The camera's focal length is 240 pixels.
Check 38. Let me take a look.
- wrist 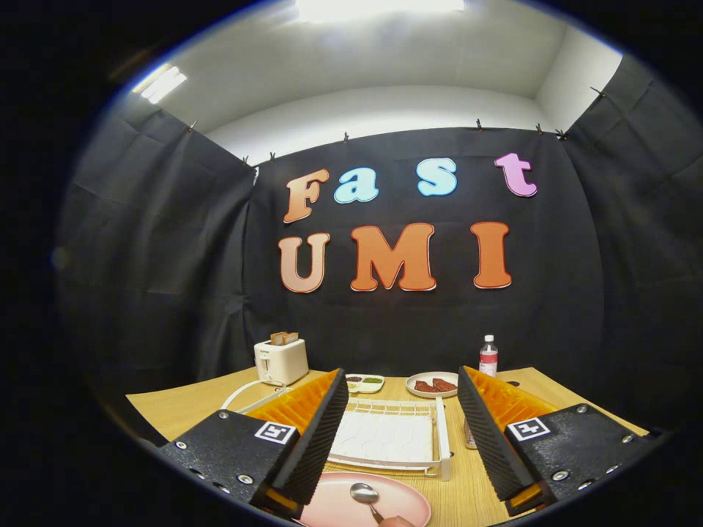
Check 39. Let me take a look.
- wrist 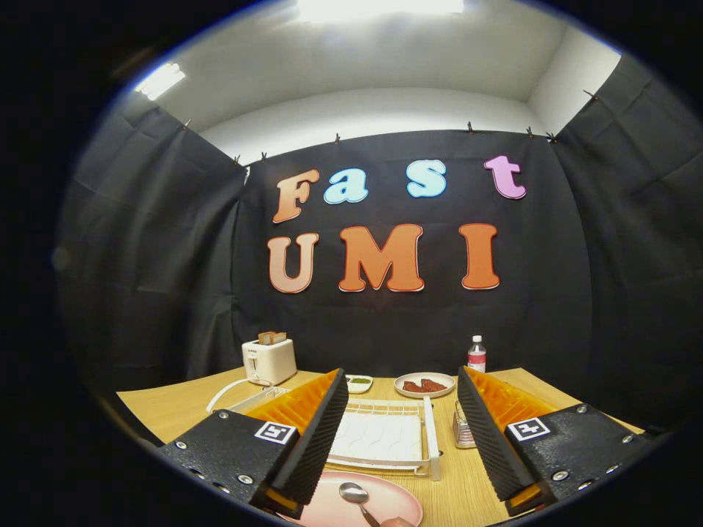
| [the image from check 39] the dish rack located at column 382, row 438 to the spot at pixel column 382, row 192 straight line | 97cm |
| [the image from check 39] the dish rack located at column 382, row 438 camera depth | 33cm |
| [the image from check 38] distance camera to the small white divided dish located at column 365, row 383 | 65cm |
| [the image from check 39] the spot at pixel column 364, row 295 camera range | 90cm |
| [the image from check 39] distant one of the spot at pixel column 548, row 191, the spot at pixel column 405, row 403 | the spot at pixel column 548, row 191 |
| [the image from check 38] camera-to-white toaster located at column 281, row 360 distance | 63cm |
